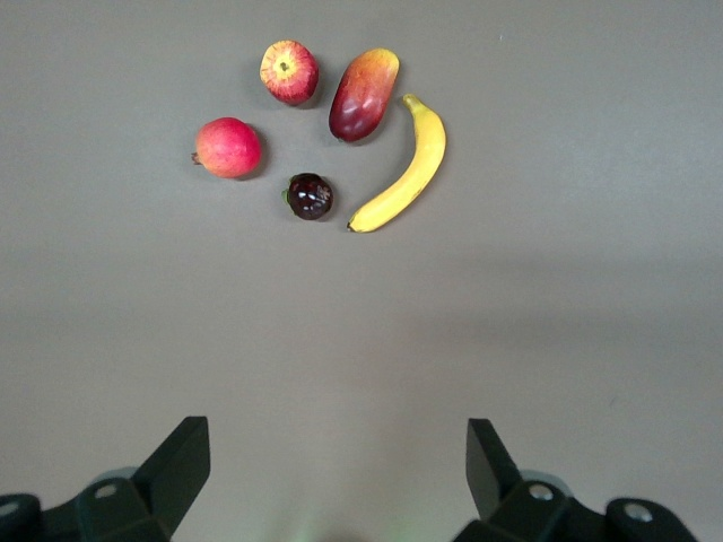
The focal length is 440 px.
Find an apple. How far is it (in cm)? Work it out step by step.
Position in the image: (289, 68)
Edge pixels: (270, 91), (309, 52)
Span in pixels = sqrt((309 - 270)**2 + (91 - 52)**2) = 55 px
Physical span ~ 6.6 cm
Distance from the camera = focal length * physical span / span in pixels = 440 * 6.6 / 55 = 52.8 cm
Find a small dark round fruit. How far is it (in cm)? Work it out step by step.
Position in the image: (310, 197)
Edge pixels: (291, 178), (325, 213)
Span in pixels = sqrt((325 - 291)**2 + (213 - 178)**2) = 49 px
Physical span ~ 6.2 cm
Distance from the camera = focal length * physical span / span in pixels = 440 * 6.2 / 49 = 55.7 cm
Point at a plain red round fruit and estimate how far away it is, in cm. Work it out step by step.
Position in the image: (227, 143)
Edge pixels: (200, 129), (255, 166)
Span in pixels = sqrt((255 - 200)**2 + (166 - 129)**2) = 66 px
Physical span ~ 7.9 cm
Distance from the camera = focal length * physical span / span in pixels = 440 * 7.9 / 66 = 52.7 cm
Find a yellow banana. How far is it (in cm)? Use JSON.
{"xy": [380, 209], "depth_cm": 56.5}
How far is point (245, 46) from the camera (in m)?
0.58
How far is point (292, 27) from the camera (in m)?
0.57
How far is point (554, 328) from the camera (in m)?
0.62
